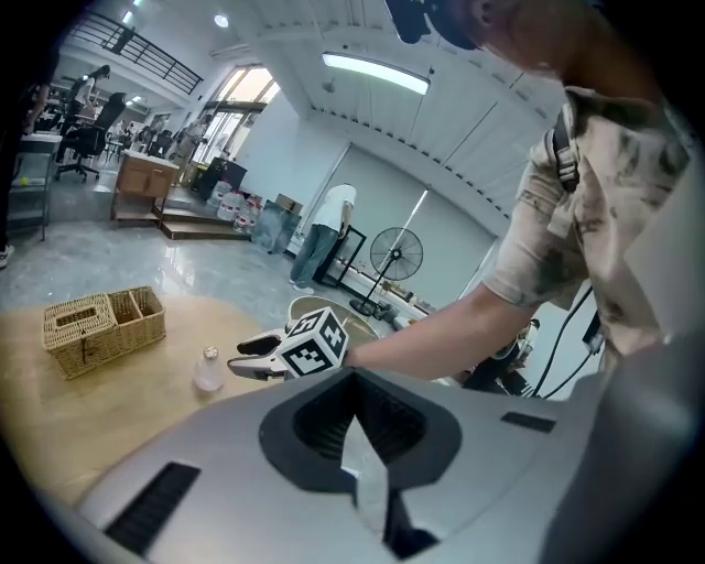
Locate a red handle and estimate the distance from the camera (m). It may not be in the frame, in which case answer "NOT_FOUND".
NOT_FOUND
